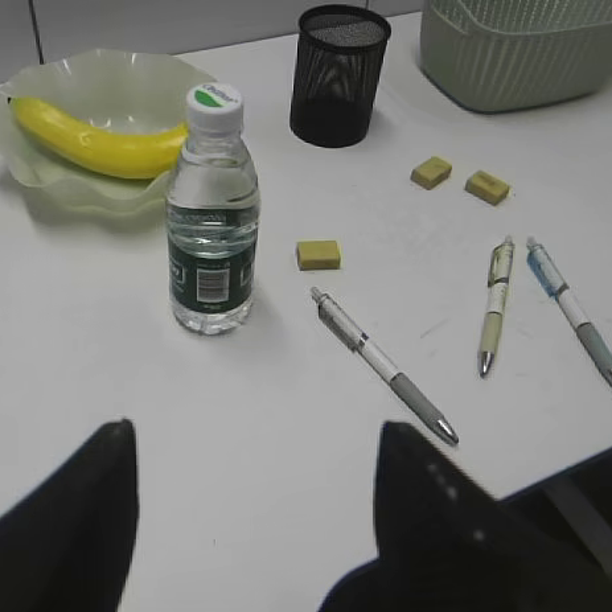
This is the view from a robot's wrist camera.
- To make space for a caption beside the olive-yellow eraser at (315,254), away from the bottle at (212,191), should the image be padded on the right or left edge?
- right
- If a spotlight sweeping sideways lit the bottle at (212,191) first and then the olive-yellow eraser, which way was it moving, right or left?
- right
